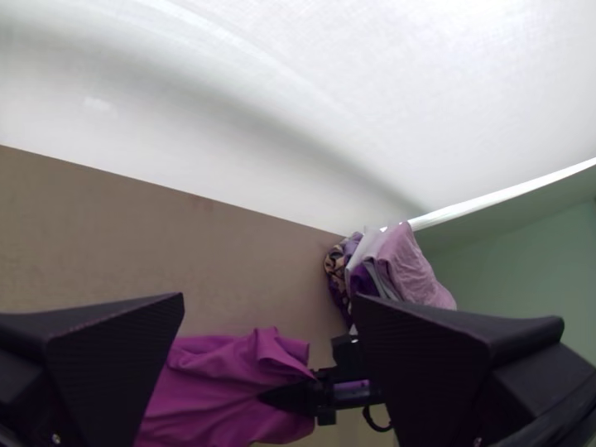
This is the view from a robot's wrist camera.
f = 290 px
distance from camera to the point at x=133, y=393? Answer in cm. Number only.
6.2
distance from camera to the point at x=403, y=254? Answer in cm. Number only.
54.7
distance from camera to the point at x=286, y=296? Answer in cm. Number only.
52.0
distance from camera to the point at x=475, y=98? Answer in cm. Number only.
40.0
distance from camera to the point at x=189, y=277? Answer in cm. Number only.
38.3
